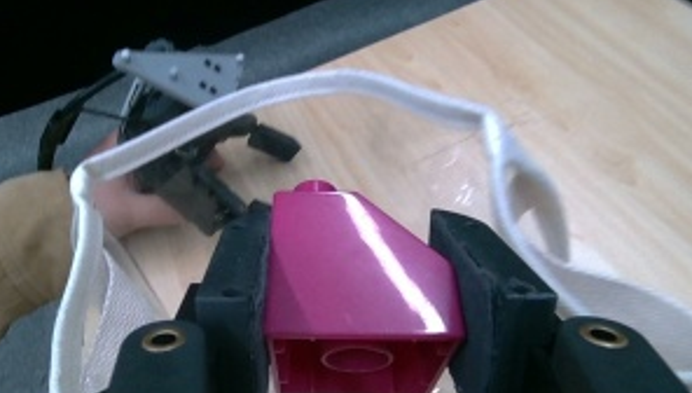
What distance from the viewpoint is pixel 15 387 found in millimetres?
992

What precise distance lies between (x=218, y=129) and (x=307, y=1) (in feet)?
3.71

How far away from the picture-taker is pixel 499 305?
0.249 feet

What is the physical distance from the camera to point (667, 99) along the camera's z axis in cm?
42.9

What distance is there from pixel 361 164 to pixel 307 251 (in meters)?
0.33

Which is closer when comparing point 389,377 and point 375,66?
point 389,377

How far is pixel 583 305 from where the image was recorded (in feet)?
0.59

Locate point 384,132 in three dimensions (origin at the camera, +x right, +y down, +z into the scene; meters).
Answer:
(0.032, -0.055, 0.441)

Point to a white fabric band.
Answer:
(305, 92)

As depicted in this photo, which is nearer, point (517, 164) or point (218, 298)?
point (218, 298)

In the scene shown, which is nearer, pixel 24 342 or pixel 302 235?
pixel 302 235

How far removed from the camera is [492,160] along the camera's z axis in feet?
0.52

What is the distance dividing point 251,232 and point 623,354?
0.06 metres

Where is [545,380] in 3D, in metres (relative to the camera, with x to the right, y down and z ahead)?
(0.028, 0.026, 0.074)

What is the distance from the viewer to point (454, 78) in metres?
0.47

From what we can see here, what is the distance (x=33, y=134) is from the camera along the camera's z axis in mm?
1393

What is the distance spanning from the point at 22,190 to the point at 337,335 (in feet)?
1.14

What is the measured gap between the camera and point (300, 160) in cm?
43.2
